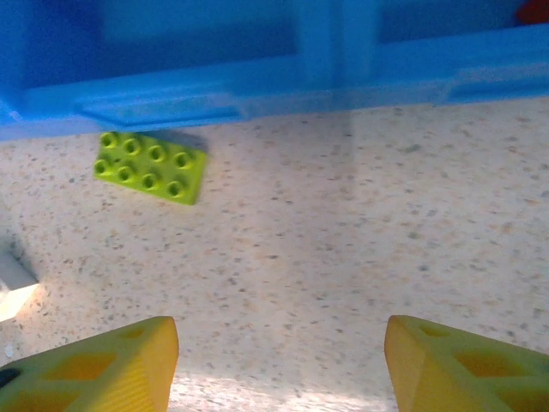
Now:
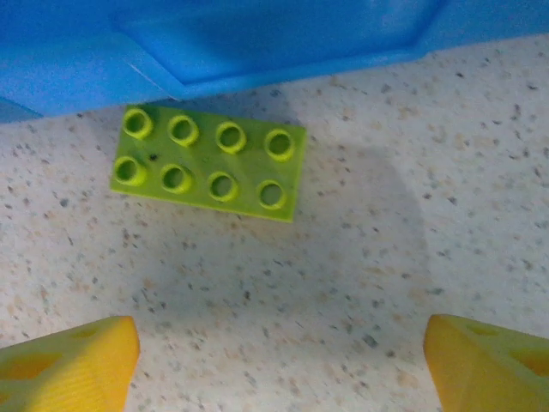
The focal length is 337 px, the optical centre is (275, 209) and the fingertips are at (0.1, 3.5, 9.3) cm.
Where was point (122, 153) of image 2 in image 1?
[100, 157]
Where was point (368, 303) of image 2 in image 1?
[233, 259]
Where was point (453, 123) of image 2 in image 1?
[295, 153]
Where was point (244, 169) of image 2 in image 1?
[163, 173]
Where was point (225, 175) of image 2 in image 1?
[151, 175]
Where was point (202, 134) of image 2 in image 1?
[142, 150]
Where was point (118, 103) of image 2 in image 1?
[96, 131]
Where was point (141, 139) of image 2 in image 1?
[110, 149]
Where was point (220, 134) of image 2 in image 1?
[151, 151]
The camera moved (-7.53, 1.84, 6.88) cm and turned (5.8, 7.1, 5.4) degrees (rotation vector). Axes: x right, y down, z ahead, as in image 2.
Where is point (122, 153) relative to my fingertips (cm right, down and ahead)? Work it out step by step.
In image 1: (100, 157)
Lens distortion: small
Without the rotation = (100, 157) rotated by (-5.8, -7.1, -5.4) degrees = (42, 209)
Shift in x = 42 - 122 = -80 px
Pixels from centre = 42 - 275 = -233 px
Depth = (focal length × move right - pixels from centre × move ahead) / shift = (337 × (-7.53) - (-233) × 6.88) / (-80) = (-2537.61 - (-1603.04)) / (-80) = -934.57 / (-80) = 11.7 cm
Right of the camera = (x - centre x) × depth / focal length = (122 - 275) × 11.7 / 337 = -5.3 cm
Down from the camera = (y - centre y) × depth / focal length = (153 - 209) × 11.7 / 337 = -1.9 cm
From the fingertips = (right, down, depth) - fingertips = (-5.3, -1.9, 11.7) - (0.1, 3.5, 9.3) = (-5.4, -5.4, 2.4) cm
If I closed now, would that point be between the fingertips? no
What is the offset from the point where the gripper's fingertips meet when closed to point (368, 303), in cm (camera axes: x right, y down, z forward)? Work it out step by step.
In image 1: (233, 259)
Lens distortion: small
Without the rotation = (233, 259) rotated by (-5.8, -7.1, -5.4) degrees = (195, 302)
Shift in x = 195 - 368 = -173 px
Pixels from centre = 195 - 275 = -80 px
Depth = (focal length × move right - pixels from centre × move ahead) / shift = (337 × (-7.53) - (-80) × 6.88) / (-173) = (-2537.61 - (-550.4)) / (-173) = -1987.21 / (-173) = 11.5 cm
Right of the camera = (x - centre x) × depth / focal length = (368 - 275) × 11.5 / 337 = 3.2 cm
Down from the camera = (y - centre y) × depth / focal length = (303 - 209) × 11.5 / 337 = 3.2 cm
From the fingertips = (right, down, depth) - fingertips = (3.2, 3.2, 11.5) - (0.1, 3.5, 9.3) = (3.1, -0.3, 2.2) cm
If I closed now, would that point be between the fingertips? no
